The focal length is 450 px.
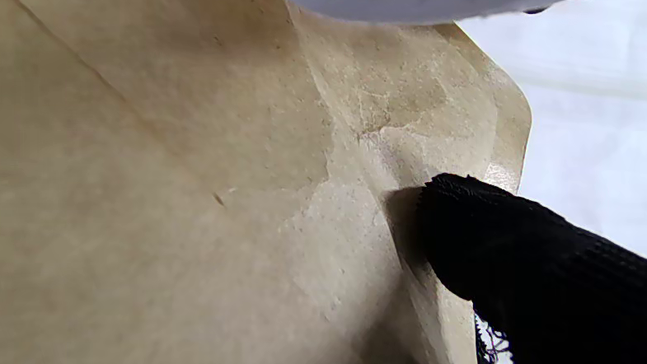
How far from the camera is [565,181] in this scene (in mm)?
562

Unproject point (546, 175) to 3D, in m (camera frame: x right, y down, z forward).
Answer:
(0.287, -0.009, 0.562)

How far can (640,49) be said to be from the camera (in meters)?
0.667

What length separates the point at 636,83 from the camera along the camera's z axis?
64.1 centimetres

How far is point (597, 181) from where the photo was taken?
0.569m

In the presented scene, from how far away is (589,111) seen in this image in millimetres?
611

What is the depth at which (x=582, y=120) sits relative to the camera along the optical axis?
60.4 cm

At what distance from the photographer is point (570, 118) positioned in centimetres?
60.3

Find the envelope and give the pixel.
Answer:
[77,223]

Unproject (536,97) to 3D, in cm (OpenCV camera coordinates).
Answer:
(29.7, -11.7, 61.0)

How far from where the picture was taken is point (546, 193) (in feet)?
1.806

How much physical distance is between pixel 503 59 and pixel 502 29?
0.179 feet
